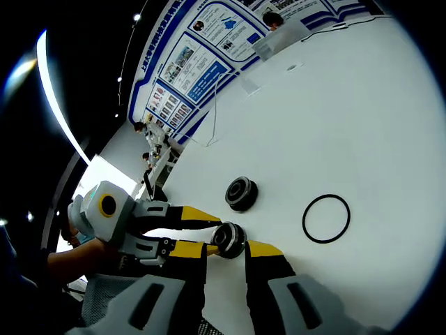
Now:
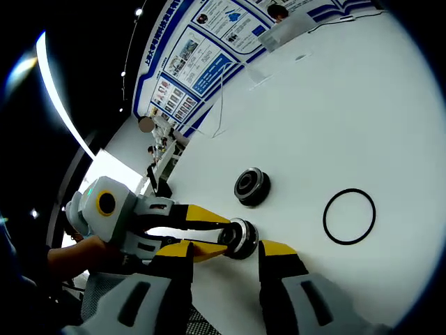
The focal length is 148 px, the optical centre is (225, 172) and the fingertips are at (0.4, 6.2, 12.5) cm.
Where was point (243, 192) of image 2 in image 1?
[233, 199]
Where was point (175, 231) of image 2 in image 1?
[171, 232]
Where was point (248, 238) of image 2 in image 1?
[237, 239]
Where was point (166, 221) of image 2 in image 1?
[163, 222]
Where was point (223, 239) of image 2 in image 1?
[215, 240]
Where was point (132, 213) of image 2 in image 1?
[130, 215]
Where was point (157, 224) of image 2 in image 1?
[153, 225]
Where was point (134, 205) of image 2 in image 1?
[133, 208]
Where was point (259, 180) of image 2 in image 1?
[247, 187]
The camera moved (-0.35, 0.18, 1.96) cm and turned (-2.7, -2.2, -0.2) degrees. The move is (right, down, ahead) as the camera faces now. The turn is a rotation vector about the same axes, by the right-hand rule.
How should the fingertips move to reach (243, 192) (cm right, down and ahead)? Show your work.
Same point in image 1: (233, 199)
Lens distortion: small
Corrected for the turn = (233, 199) rotated by (2.7, 2.2, 0.2) degrees = (239, 192)
Parallax in x = 239 - 243 = -4 px, too small to triangulate
Depth ≈ 16.0 cm
Right of the camera = (x - centre x) * depth / focal length = (243 - 225) * 16.0 / 148 = 1.9 cm
Down from the camera = (y - centre y) * depth / focal length = (192 - 172) * 16.0 / 148 = 2.2 cm
From the fingertips = (right, down, depth) - fingertips = (1.9, 2.2, 16.0) - (0.4, 6.2, 12.5) = (1.5, -4.0, 3.5) cm
Would closing now pinch that exact spot? no
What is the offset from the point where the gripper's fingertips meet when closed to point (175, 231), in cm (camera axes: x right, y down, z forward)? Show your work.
Same point in image 1: (171, 232)
Lens distortion: too large to triangulate
Depth ≈ 29.1 cm
Right of the camera ≈ -10.9 cm
Down from the camera ≈ 12.8 cm
From the fingertips = (right, down, depth) - fingertips = (-10.9, 12.8, 29.1) - (0.4, 6.2, 12.5) = (-11.3, 6.6, 16.6) cm
Would closing now pinch that exact spot? no
